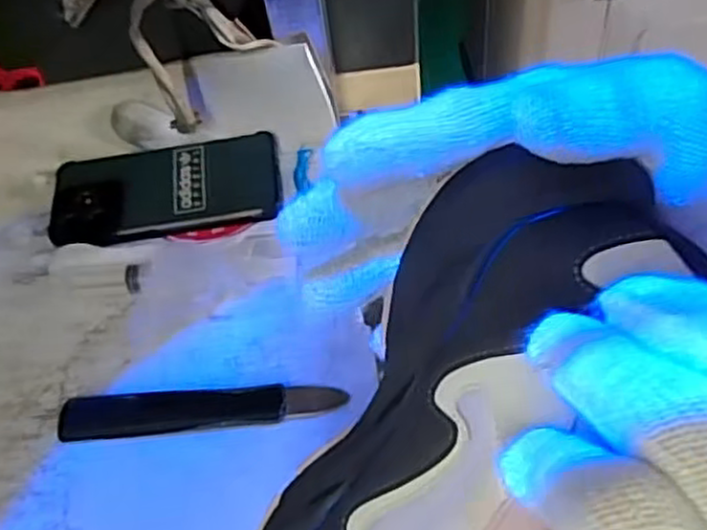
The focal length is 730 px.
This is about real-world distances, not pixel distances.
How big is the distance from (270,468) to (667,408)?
0.316 meters

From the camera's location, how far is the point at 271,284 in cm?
49.1

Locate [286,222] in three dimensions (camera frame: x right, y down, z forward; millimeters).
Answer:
(-22, -14, 238)

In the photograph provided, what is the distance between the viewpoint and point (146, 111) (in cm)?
56.9

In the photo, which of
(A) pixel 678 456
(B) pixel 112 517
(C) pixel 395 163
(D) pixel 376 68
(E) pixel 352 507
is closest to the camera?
(A) pixel 678 456

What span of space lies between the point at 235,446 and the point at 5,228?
25.7cm

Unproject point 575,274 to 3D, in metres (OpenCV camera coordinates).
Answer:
(0.063, 0.003, 0.206)

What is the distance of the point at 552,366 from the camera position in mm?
181

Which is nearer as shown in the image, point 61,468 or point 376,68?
point 61,468

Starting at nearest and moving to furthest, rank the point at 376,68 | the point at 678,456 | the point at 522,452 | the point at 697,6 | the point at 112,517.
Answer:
the point at 678,456 → the point at 522,452 → the point at 112,517 → the point at 376,68 → the point at 697,6

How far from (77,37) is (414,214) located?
0.409 meters

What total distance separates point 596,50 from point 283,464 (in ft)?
1.625

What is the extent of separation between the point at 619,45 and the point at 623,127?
0.532 meters

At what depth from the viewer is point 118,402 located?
1.449 feet

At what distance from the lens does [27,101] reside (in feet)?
1.916

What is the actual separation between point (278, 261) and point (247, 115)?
0.142 meters

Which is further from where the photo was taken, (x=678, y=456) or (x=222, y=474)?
(x=222, y=474)

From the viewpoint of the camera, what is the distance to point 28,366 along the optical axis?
47.6cm

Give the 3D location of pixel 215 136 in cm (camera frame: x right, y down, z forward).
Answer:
(-10.6, -9.9, 56.6)

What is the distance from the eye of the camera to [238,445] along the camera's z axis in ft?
1.418

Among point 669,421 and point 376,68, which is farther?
point 376,68

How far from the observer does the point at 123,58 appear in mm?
581

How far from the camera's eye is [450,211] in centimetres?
24.7
